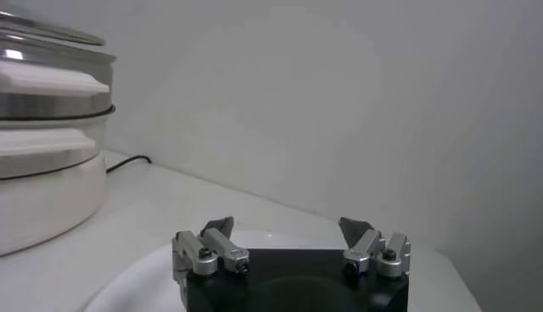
camera-nearest of the point at (394, 257) and the steamer at pixel (42, 170):
the point at (394, 257)
viewer distance to the point at (233, 30):
0.519 m
the point at (178, 133) distance from lens:
0.596 m
the steamer at pixel (42, 170) / the point at (151, 23) distance:
0.409 m
